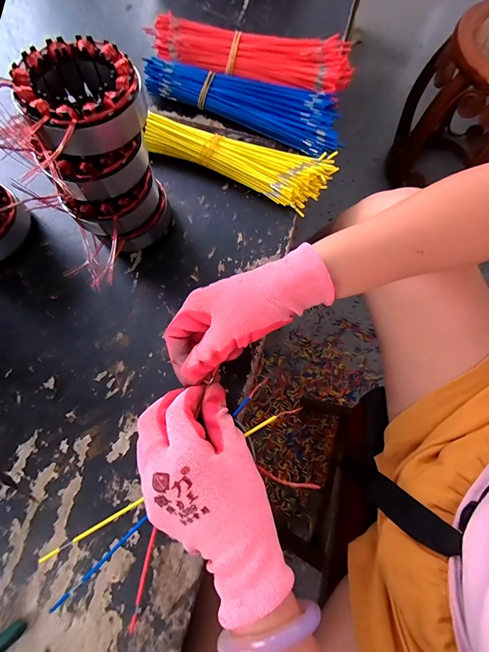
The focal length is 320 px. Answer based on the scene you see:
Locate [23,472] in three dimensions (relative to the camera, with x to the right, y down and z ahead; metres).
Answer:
(-0.206, 0.137, 0.294)

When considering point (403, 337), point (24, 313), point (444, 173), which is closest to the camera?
point (24, 313)

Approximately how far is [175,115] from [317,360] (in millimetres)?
663

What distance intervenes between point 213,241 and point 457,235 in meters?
0.233

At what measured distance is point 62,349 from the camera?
32.8 centimetres

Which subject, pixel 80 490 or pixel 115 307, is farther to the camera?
pixel 115 307

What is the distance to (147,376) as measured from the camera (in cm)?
31.7

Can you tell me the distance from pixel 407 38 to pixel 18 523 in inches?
69.03

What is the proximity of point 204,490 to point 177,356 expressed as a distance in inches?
4.29

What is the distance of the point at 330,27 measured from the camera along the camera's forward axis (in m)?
0.474

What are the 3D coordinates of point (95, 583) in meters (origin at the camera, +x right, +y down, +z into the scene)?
(-0.126, 0.219, 0.265)

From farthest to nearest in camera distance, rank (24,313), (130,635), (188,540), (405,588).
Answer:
(24,313) → (405,588) → (130,635) → (188,540)

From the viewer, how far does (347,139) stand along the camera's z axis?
1.094m

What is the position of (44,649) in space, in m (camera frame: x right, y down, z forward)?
(-0.162, 0.262, 0.253)

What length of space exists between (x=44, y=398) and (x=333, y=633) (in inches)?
18.20

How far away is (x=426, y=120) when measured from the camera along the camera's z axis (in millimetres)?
869

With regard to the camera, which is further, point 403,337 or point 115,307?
point 403,337

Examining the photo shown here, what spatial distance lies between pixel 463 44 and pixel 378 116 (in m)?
0.444

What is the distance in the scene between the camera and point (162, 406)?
0.779 ft

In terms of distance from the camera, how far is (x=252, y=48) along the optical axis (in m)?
0.404

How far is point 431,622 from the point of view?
0.270 metres

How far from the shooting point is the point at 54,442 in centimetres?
30.2

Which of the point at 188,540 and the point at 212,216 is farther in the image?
the point at 212,216
